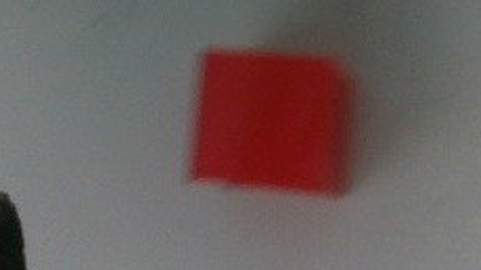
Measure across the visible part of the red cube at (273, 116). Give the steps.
Physical size: about 4.8 cm
Endpoints: (267, 189), (279, 53)
Size in pixels = sqrt((279 - 267)^2 + (189 - 53)^2) = 137 px
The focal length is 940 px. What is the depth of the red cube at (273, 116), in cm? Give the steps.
Distance from the camera = focal length * physical size / size in pixels = 940 * 4.8 / 137 = 32.9 cm
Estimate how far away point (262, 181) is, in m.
0.330
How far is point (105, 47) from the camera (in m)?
0.414
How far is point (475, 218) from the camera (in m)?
0.361
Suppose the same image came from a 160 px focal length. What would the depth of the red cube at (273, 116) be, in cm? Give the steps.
Distance from the camera = focal length * physical size / size in pixels = 160 * 4.8 / 137 = 5.6 cm
